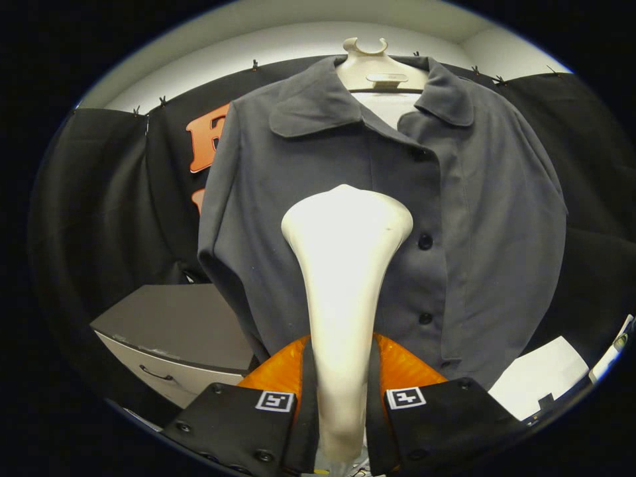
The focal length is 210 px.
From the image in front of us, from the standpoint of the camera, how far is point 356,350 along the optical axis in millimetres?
107

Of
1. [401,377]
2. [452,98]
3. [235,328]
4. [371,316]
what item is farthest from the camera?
[235,328]

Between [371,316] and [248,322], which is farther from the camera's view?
[248,322]

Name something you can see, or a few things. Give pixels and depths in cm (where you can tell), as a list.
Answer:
- pale mannequin hanger [375, 67]
- button [424, 242]: 18.2 cm
- cream plastic garment steamer [343, 265]: 12.4 cm

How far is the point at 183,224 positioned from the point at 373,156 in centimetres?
106.5

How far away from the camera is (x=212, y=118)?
2.459ft

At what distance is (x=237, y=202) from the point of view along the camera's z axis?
0.625 feet

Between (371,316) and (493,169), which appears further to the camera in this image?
(493,169)

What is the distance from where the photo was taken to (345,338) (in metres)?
0.110

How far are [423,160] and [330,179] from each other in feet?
0.292

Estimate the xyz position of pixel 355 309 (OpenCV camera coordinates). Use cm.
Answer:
(2.1, 4.7, 11.7)

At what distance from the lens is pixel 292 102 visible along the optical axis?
0.180 metres

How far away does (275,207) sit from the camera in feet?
0.644

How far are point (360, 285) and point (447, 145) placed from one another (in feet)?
0.604

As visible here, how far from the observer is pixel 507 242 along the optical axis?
0.550ft

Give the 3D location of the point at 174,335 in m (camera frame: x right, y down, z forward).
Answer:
(-0.286, 0.209, 0.296)

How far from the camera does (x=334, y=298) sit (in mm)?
120

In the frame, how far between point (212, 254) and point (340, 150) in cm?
15.4
